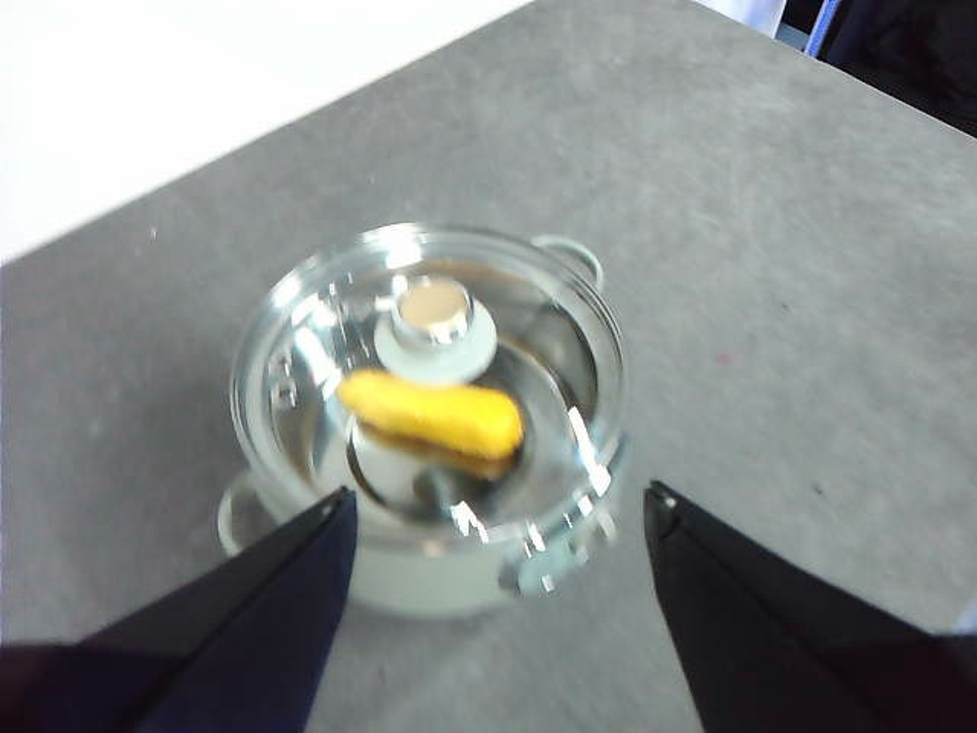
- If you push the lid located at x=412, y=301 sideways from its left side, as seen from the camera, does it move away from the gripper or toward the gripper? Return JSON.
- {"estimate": "toward the gripper"}
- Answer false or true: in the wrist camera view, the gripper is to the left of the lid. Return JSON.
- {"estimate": "false"}
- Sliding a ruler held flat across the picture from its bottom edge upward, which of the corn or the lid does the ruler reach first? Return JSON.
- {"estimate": "the corn"}
